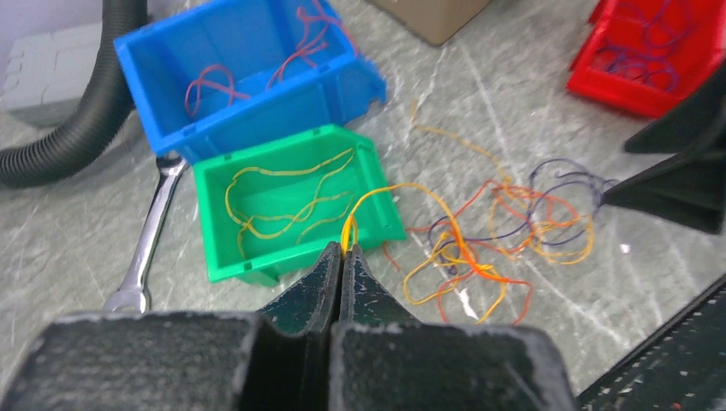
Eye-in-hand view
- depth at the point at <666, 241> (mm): 382
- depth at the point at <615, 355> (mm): 346
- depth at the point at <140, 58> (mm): 382
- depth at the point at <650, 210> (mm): 293
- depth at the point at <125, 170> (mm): 448
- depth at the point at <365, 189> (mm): 388
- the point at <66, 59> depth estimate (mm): 455
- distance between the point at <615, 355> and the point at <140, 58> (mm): 557
